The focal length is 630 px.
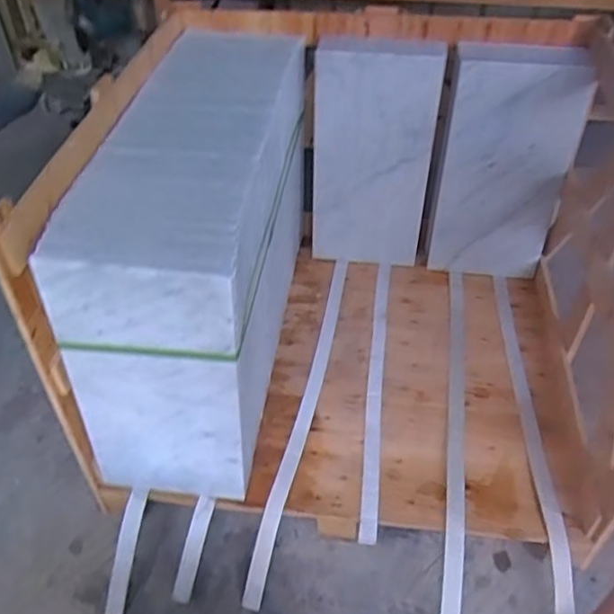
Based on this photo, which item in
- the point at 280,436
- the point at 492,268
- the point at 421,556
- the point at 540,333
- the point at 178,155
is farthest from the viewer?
the point at 492,268

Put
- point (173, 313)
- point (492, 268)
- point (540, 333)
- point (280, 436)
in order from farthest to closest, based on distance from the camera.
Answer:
point (492, 268) → point (540, 333) → point (280, 436) → point (173, 313)

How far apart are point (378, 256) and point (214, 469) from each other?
950 mm

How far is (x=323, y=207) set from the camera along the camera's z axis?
1.937 meters

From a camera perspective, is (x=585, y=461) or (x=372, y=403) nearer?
(x=585, y=461)

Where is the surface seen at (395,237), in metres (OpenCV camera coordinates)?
(0.274, -0.215, 1.952)

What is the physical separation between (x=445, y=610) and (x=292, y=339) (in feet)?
2.518

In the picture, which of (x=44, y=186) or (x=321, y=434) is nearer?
(x=44, y=186)

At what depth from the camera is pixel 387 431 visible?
1479 millimetres

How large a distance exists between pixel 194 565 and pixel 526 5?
2280mm

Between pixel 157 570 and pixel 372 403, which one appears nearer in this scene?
pixel 157 570

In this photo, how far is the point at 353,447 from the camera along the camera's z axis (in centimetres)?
144.0

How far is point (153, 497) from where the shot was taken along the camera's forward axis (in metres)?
1.369

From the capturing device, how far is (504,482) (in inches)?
53.74

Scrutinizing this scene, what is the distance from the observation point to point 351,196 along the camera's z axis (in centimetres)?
189.3

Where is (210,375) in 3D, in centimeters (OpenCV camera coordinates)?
(-16.7, 11.9, 108.6)

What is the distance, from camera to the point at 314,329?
1.741 metres

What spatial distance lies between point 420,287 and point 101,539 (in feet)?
3.680

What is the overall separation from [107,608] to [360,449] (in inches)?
24.77

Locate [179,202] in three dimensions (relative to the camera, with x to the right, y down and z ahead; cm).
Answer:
(-22.5, -18.4, 111.0)

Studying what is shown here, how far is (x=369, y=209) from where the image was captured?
6.245 feet

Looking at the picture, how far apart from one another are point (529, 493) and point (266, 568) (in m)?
0.583

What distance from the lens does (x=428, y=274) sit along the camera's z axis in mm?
1945
